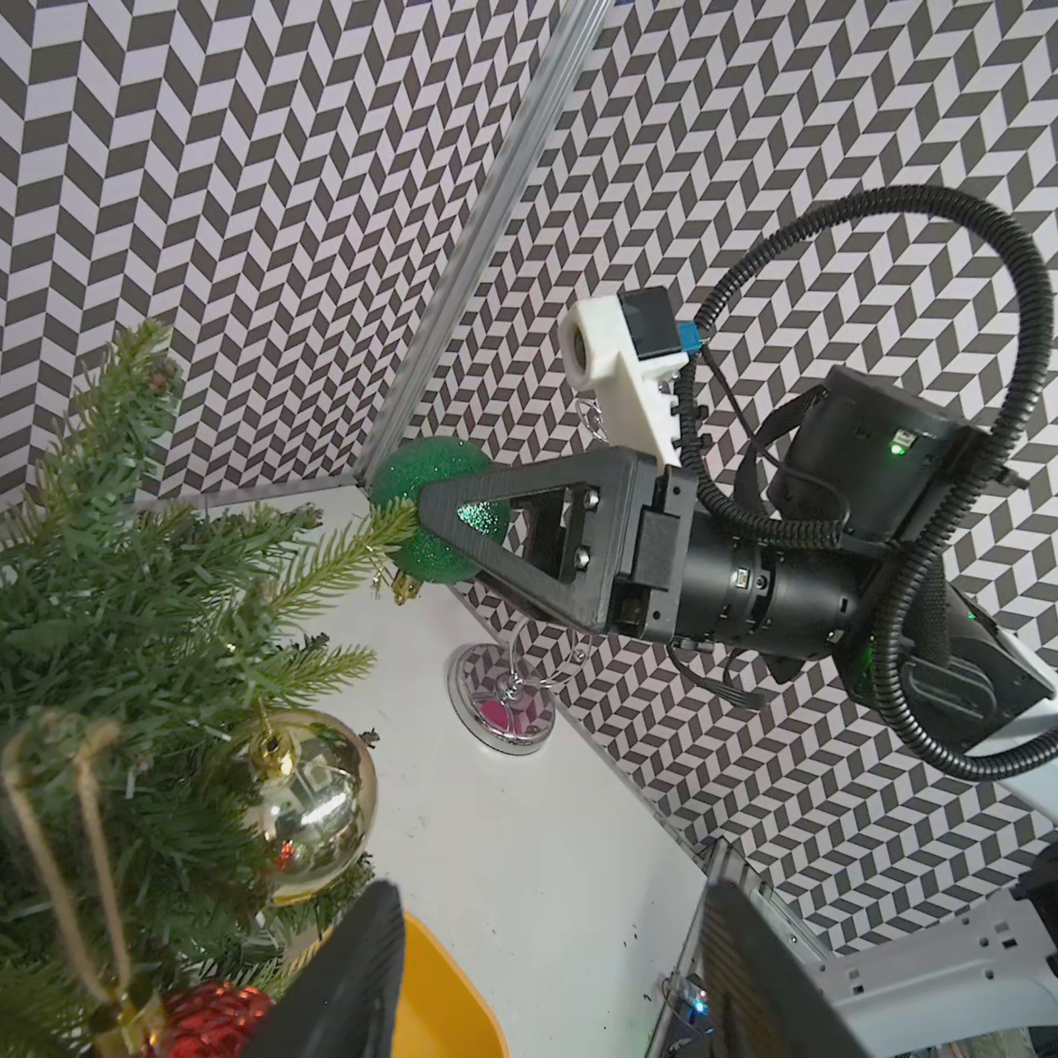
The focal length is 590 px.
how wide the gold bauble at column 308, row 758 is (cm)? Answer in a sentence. The width across the gold bauble at column 308, row 758 works out to 3.9 cm.
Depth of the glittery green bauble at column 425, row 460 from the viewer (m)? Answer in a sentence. From the lens, the glittery green bauble at column 425, row 460 is about 0.230 m away.
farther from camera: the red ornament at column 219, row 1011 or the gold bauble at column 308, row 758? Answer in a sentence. Of the red ornament at column 219, row 1011 and the gold bauble at column 308, row 758, the more distant from the viewpoint is the gold bauble.
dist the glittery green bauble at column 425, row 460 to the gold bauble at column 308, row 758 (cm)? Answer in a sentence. Taking depth into account, the glittery green bauble at column 425, row 460 and the gold bauble at column 308, row 758 are 10.9 cm apart.
